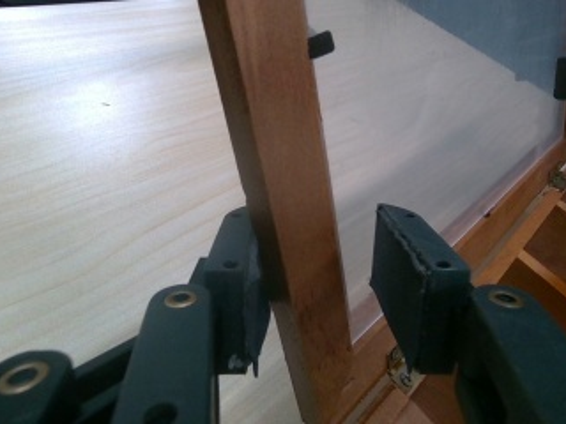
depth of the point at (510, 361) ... 52 millimeters.
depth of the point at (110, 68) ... 273 millimeters.
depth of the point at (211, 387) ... 52 millimeters.
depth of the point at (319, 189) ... 82 millimeters.
